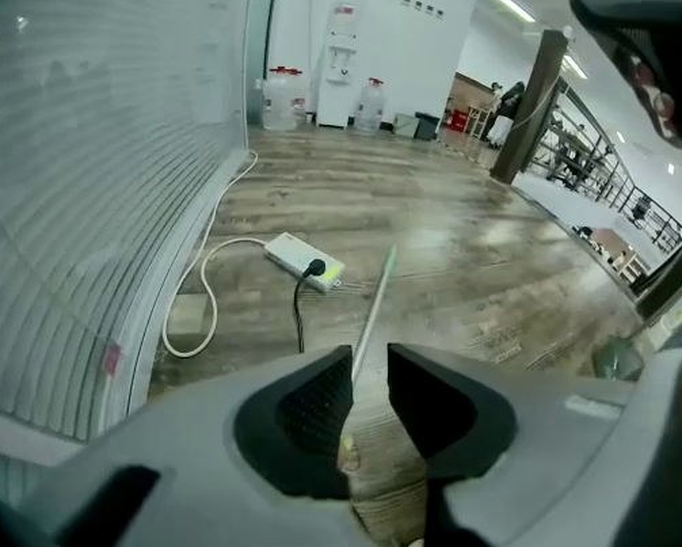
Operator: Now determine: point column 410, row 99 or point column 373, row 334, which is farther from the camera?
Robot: Point column 410, row 99 is the more distant one.
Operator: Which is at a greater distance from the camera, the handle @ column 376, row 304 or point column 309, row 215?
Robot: Looks like point column 309, row 215.
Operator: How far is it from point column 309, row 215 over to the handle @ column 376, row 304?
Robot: The distance is about 38.4 centimeters.
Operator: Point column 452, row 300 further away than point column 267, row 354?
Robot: Yes
